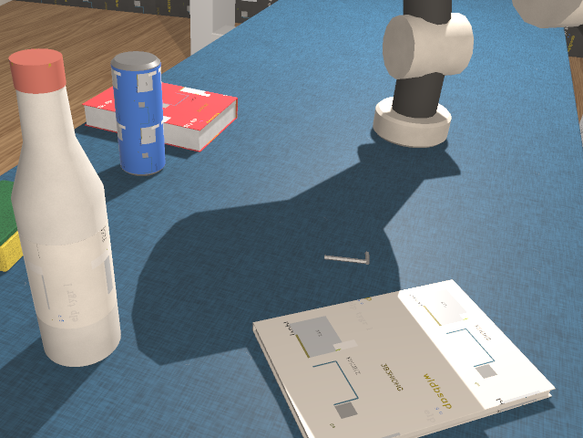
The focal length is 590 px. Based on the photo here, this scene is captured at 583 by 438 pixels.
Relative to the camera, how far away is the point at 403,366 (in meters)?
0.462

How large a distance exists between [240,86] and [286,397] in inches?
24.39

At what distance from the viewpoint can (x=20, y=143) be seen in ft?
7.700

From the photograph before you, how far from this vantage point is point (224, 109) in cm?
79.2

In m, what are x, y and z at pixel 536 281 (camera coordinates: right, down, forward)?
(0.236, 0.060, 0.581)

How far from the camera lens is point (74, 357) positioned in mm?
440

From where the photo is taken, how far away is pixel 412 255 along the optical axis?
60.1 cm

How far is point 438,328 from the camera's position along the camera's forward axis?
1.644 feet

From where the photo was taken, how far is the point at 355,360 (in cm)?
46.3

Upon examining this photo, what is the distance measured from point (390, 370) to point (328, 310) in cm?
7.7

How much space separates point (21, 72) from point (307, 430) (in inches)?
11.46

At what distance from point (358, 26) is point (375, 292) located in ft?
2.864

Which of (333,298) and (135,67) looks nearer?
(333,298)

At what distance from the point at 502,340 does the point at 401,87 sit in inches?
15.97

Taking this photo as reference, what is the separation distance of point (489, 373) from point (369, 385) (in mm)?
97

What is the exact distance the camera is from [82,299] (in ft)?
1.357

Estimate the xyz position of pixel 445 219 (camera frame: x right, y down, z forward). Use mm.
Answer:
(170, 0, 661)

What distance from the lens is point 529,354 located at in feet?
1.632

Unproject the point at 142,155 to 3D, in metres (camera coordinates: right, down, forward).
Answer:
(-0.170, -0.072, 0.671)
